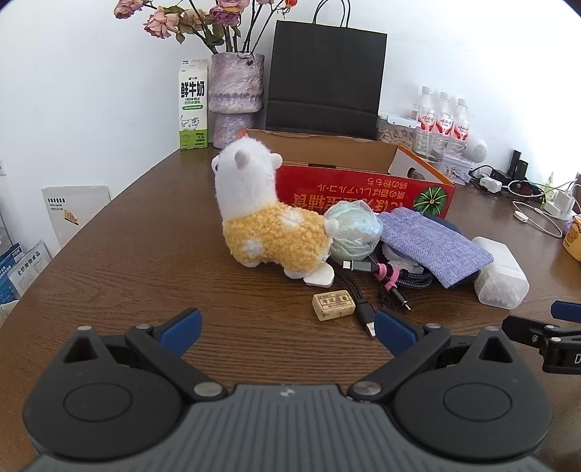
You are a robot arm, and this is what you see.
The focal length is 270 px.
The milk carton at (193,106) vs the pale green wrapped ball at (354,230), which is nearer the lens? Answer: The pale green wrapped ball.
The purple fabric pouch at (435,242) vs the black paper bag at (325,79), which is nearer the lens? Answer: The purple fabric pouch.
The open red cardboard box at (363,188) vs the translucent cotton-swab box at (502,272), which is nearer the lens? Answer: The translucent cotton-swab box.
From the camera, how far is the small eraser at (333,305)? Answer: Approx. 215 mm.
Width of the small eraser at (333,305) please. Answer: Approx. 23 mm.
